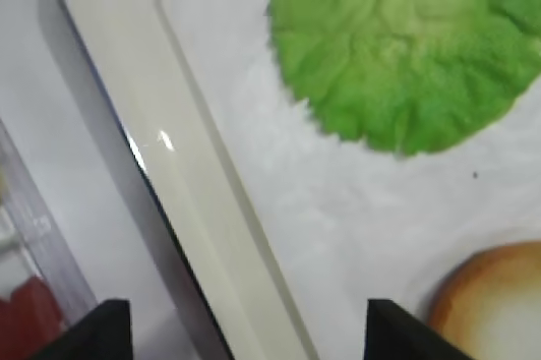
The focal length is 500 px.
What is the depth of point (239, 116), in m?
0.217
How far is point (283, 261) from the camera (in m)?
0.228
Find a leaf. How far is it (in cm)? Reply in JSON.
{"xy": [409, 60], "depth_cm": 20.9}
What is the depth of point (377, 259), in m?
0.226
